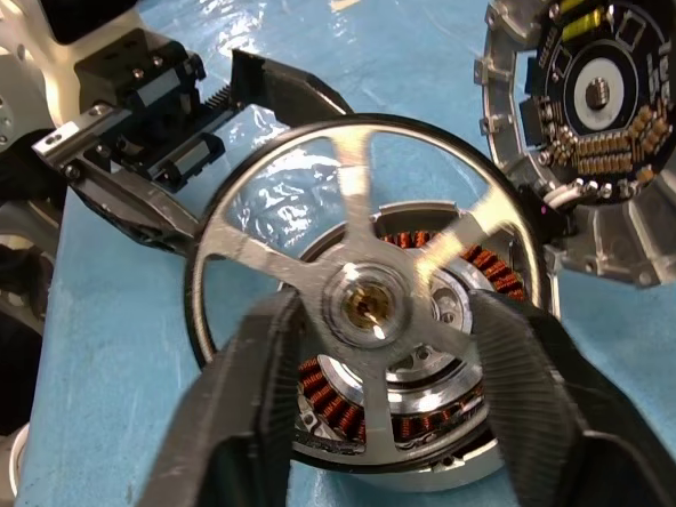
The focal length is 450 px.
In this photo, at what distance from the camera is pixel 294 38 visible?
1.212 ft

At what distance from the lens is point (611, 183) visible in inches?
4.20

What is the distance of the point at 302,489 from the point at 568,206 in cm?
11.8

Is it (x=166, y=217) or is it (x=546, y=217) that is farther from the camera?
(x=166, y=217)

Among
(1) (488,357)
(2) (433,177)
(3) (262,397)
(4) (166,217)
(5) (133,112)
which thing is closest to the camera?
(3) (262,397)

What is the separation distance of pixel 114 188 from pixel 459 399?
0.133m

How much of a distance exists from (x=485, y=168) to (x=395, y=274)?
3.4 centimetres

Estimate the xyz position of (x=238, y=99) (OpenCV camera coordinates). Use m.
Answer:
(-0.047, -0.073, 0.214)

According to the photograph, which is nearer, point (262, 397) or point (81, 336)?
point (262, 397)

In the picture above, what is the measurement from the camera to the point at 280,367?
0.072 meters

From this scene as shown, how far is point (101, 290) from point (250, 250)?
18.2 cm

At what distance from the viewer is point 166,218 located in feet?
0.488

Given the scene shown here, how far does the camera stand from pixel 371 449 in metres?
0.107

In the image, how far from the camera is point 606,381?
0.067m

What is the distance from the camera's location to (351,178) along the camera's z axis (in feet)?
0.320

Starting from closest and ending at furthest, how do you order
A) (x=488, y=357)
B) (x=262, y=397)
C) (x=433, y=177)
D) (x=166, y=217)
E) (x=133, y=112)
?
(x=262, y=397), (x=488, y=357), (x=166, y=217), (x=133, y=112), (x=433, y=177)

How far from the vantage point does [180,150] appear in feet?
0.658

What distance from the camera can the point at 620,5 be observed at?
0.317 feet

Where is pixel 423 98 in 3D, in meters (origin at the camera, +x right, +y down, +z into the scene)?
(0.050, -0.090, 0.262)

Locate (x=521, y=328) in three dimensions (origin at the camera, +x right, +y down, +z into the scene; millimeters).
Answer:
(32, 13, 79)

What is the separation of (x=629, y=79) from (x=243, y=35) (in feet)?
1.237

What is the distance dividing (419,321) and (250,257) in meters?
0.043

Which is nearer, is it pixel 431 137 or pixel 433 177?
pixel 431 137
